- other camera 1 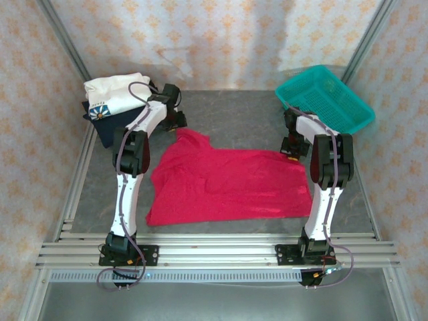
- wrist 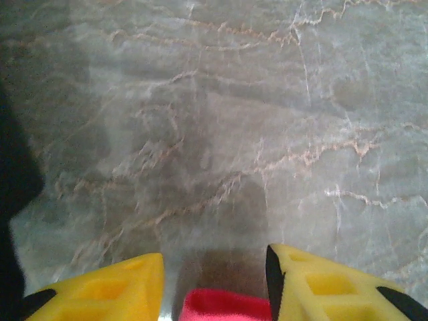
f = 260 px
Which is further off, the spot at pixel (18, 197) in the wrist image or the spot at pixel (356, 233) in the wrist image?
The more distant is the spot at pixel (356, 233) in the wrist image.
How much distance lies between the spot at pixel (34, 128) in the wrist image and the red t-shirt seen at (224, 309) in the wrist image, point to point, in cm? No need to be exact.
That's roughly 9 centimetres.
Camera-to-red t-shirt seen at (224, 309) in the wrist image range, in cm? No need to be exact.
9 centimetres from the camera.
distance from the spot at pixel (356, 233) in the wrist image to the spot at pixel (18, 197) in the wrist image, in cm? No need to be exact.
About 13 centimetres, straight-line.
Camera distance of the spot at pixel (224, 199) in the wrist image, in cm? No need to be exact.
I'd say 10 centimetres.
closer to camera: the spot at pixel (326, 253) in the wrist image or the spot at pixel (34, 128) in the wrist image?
It looks like the spot at pixel (34, 128) in the wrist image is nearer.
